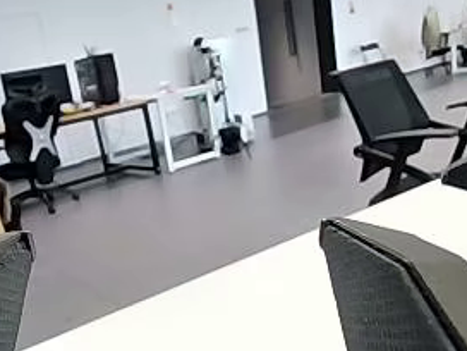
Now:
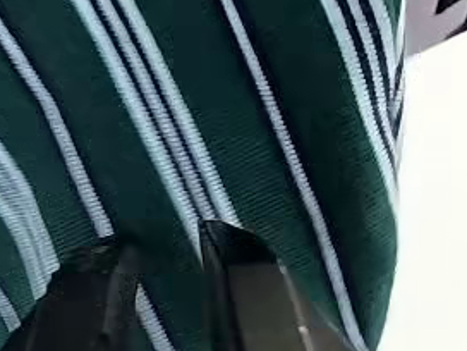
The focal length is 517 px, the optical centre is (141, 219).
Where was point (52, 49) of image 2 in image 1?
moved
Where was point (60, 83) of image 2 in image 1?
moved
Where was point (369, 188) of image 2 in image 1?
moved
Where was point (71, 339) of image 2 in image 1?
on the gripper
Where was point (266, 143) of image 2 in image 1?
moved
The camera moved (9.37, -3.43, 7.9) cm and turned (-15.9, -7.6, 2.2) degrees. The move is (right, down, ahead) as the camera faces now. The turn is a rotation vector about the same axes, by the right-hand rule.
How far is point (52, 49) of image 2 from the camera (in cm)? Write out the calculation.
In image 1: it moved, so can't triangulate
Depth ~ 10.5 cm
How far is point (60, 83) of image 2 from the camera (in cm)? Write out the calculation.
In image 1: it moved, so can't triangulate
Depth ~ 10.5 cm
